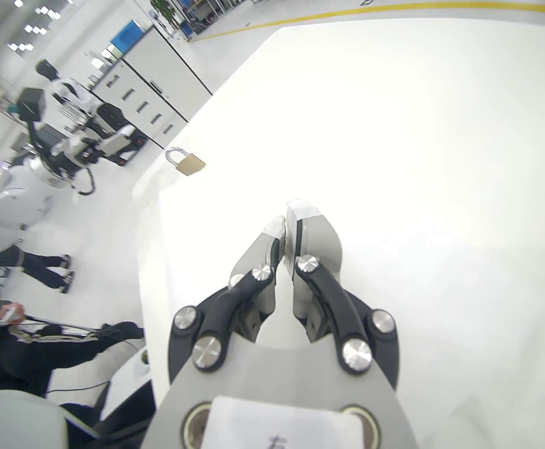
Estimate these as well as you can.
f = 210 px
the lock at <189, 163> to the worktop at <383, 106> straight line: 31.7 cm
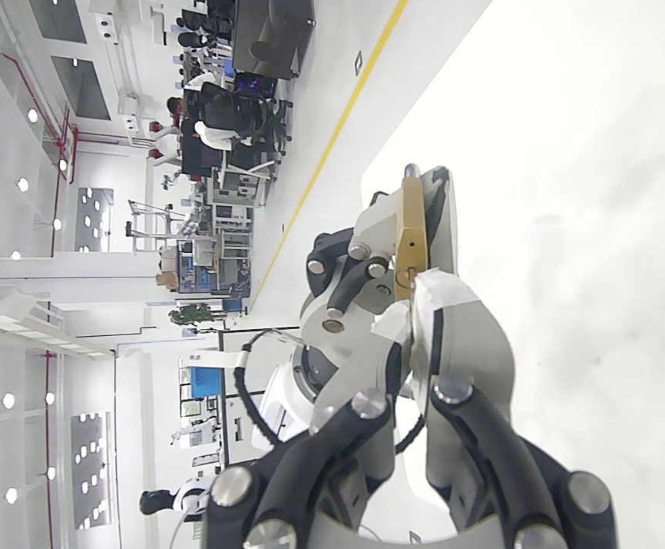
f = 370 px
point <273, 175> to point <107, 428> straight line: 460.8 cm
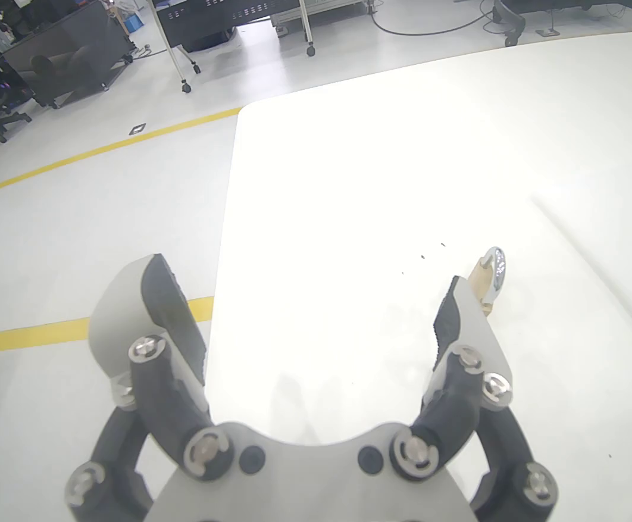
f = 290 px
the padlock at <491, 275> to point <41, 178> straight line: 293.2 cm
